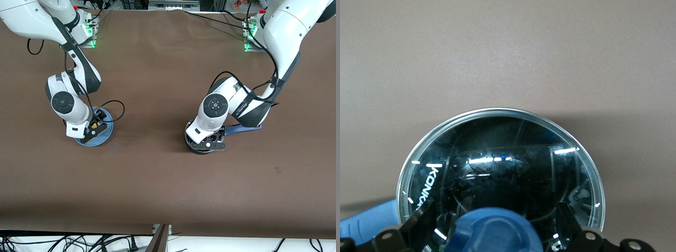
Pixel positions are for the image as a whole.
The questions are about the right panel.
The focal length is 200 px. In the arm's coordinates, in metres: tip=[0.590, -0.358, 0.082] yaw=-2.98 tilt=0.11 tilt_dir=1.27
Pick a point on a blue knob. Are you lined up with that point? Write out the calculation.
Blue knob: at (498, 233)
Spot straight below the gripper: (496, 204)
Offset right in the picture ≈ 0.006 m
Offset up in the picture ≈ 0.006 m, ignoring height (the point only appears below the landing spot because of the viewpoint)
Picture right, in the arm's axes = (cos(yaw), sin(yaw)) = (cos(-2.98), sin(-2.98)) = (-0.987, -0.161)
Picture up, in the arm's axes = (-sin(yaw), cos(yaw)) = (0.161, -0.987)
Move = offset right × picture right + offset up × picture up = 0.006 × (-0.987, -0.161) + 0.006 × (0.161, -0.987) = (-0.005, -0.007) m
Goal = tip + move = (0.590, -0.358) + (-0.005, -0.007) = (0.585, -0.365) m
Distance to move = √((-0.005)² + (-0.007)²) = 0.009 m
Lined up (within 0.02 m)? 0.009 < 0.02, so yes
